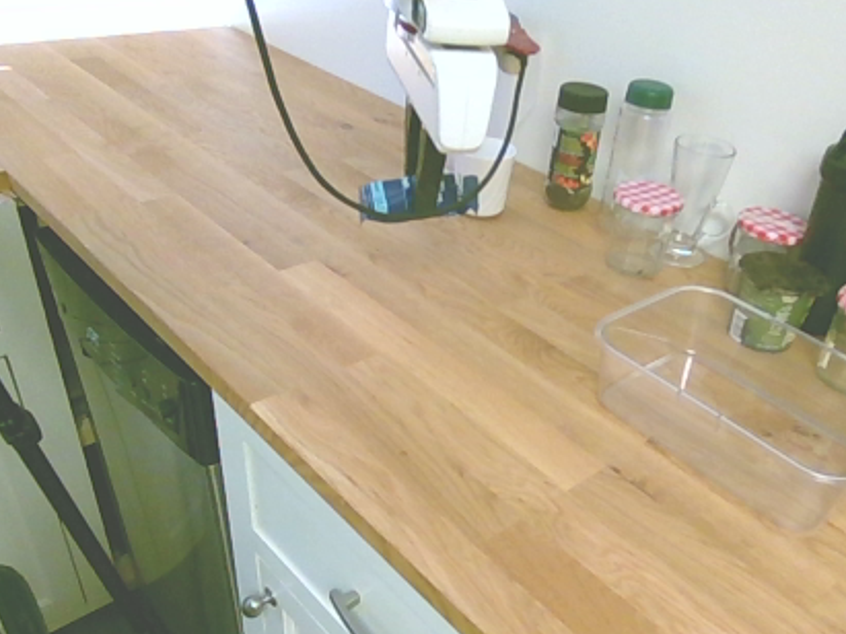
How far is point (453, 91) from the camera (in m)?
0.594
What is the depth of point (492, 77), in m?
0.598
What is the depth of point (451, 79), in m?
0.589
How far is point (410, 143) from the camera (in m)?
0.728
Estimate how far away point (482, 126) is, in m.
0.616
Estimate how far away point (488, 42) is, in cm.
58.8
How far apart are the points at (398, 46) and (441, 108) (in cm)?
15.2
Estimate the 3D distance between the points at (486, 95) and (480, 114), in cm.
1.4
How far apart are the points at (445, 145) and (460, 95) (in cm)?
3.9
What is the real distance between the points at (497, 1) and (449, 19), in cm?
4.7
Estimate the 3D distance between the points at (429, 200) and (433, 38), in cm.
17.9
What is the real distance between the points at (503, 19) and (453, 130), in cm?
8.5
